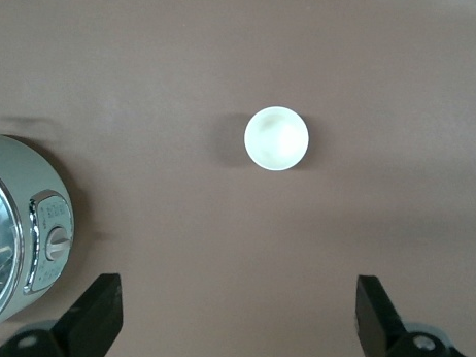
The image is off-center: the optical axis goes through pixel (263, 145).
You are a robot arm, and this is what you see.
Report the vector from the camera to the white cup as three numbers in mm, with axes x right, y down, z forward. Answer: (15, -16, 526)
